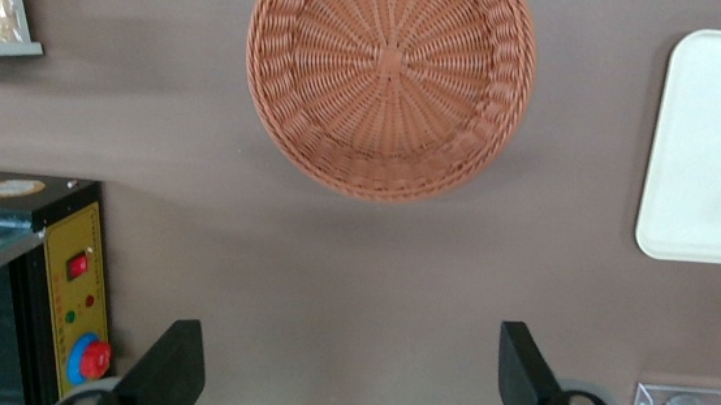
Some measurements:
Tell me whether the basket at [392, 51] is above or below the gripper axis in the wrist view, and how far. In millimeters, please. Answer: Up by 112 mm.
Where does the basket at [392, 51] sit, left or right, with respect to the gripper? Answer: Right.
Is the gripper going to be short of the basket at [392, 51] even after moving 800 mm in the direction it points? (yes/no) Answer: No.
